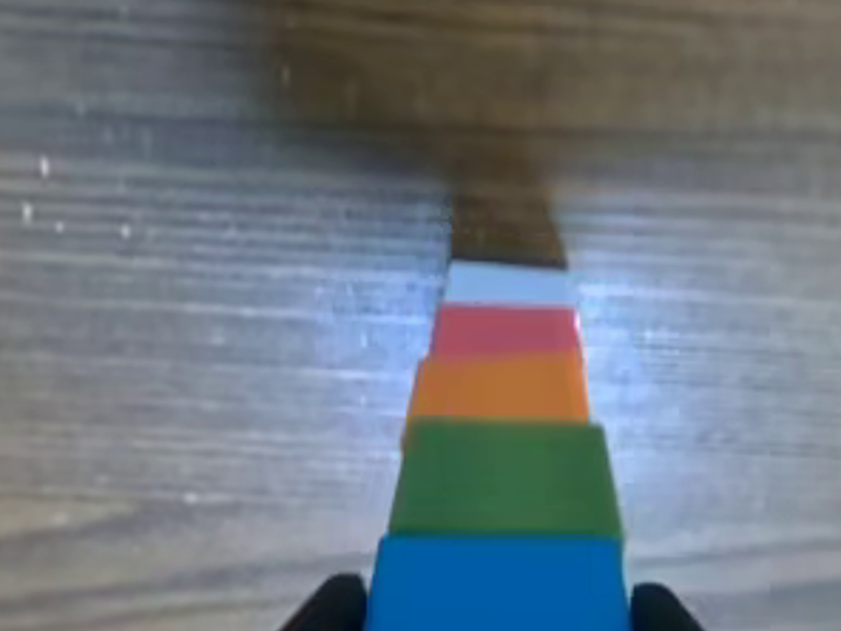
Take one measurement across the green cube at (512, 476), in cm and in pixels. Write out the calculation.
Physical span ≈ 2.5 cm
Endpoints: (402, 475), (612, 478)
Span in the image = √((612 − 402)² + (478 − 475)²) = 210 px
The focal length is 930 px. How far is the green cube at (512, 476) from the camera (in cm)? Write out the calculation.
Distance = focal length × physical span / span in the image = 930 × 2.5 / 210 = 11.1 cm
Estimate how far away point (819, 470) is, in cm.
21.7
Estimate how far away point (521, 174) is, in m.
0.192
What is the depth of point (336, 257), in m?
0.199
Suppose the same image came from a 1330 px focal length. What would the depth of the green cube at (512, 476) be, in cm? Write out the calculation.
Distance = focal length × physical span / span in the image = 1330 × 2.5 / 210 = 15.8 cm
